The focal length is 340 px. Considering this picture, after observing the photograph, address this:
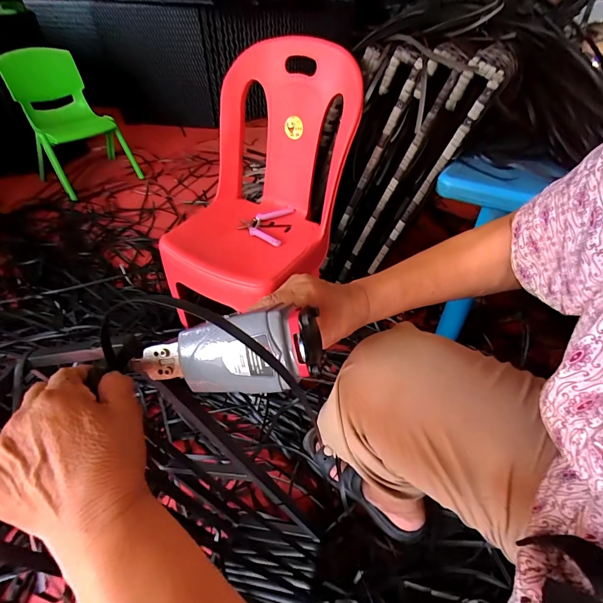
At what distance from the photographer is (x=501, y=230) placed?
0.377m

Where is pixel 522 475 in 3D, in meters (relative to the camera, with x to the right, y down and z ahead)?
(0.197, 0.155, 0.305)

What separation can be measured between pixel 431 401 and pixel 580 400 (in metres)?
0.109

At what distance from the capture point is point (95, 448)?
0.211m

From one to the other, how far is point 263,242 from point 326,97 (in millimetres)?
344

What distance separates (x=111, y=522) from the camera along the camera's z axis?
0.615 ft

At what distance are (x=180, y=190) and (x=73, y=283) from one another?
73.5 cm

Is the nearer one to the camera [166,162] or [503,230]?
[503,230]

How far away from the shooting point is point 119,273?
1179 mm

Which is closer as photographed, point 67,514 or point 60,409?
point 67,514

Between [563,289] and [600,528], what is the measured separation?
0.579 ft

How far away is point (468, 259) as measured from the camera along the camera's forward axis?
14.73 inches

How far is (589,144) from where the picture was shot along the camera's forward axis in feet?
2.112

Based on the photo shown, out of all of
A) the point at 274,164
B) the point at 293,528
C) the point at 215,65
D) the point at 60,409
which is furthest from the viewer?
the point at 215,65

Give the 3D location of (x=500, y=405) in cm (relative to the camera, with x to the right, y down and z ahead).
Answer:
(18.1, 9.5, 31.3)

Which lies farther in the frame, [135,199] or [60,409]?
[135,199]

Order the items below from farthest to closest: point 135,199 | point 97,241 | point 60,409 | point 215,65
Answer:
1. point 215,65
2. point 135,199
3. point 97,241
4. point 60,409

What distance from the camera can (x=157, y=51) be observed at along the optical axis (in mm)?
2033

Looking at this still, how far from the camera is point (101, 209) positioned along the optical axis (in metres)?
1.553

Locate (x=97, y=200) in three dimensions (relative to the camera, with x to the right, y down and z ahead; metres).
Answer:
(-0.967, -0.478, 1.623)

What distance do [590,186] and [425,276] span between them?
0.516 feet

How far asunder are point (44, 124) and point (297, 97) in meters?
1.651

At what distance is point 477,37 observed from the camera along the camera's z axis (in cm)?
64.3
